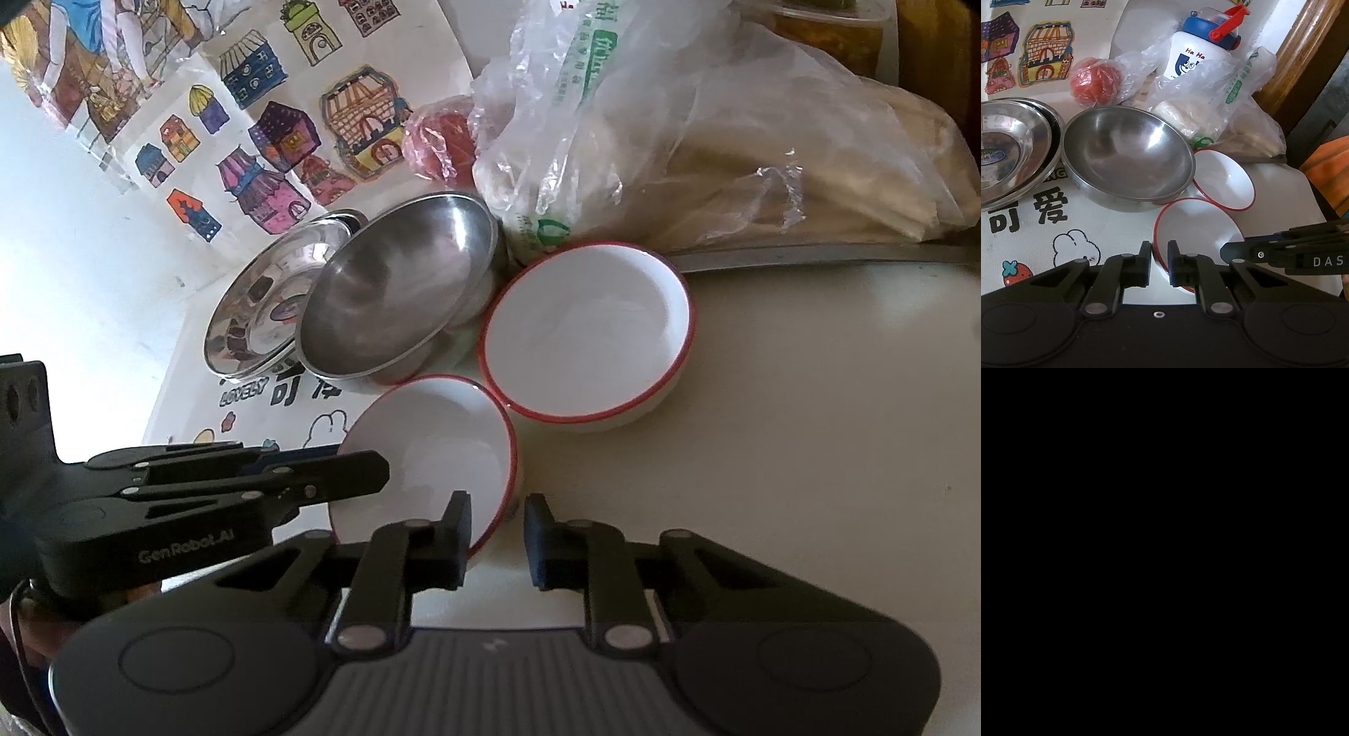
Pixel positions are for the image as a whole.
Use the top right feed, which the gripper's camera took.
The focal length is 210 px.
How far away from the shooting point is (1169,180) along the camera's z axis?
18.8cm

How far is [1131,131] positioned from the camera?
8.44 inches

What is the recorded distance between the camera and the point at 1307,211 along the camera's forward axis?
0.33 metres

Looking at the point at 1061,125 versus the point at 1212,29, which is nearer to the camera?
the point at 1061,125

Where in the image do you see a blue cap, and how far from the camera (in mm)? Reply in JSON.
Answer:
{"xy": [1210, 33], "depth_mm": 250}

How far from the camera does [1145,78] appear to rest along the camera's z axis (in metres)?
0.28

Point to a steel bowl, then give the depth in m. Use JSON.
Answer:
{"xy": [1125, 158], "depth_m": 0.195}

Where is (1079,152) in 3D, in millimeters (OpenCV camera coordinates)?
(-73, -27, 170)

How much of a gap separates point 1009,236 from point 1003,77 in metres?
0.23

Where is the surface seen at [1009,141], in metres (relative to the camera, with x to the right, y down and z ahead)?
(-0.172, -0.050, 0.188)

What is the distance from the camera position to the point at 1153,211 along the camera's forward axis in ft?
0.70

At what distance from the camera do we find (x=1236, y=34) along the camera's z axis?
0.920ft

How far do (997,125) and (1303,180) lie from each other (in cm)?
51.6

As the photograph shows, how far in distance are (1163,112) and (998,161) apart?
0.19m

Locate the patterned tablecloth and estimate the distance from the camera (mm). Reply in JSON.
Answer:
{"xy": [1014, 227], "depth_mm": 147}

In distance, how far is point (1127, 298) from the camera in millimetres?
148

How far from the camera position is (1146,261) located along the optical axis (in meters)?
0.11

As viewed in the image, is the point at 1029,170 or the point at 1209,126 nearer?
the point at 1029,170

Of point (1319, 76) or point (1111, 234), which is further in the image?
point (1319, 76)

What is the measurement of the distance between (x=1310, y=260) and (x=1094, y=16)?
36.4 cm
